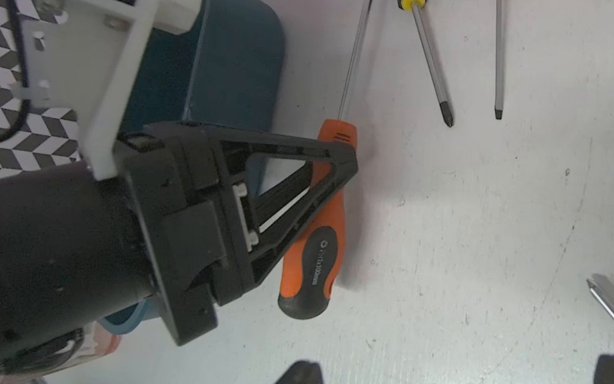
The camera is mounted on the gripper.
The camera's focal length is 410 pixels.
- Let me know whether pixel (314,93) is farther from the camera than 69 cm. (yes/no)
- no
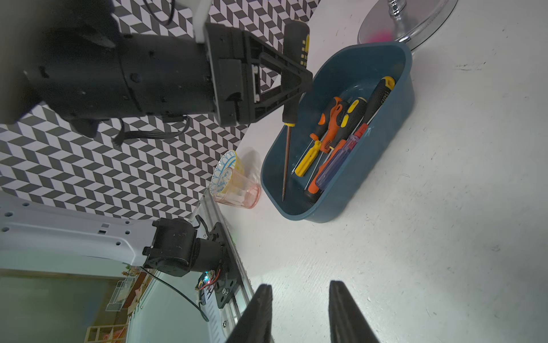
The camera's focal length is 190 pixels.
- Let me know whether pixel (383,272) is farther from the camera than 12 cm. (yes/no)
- yes
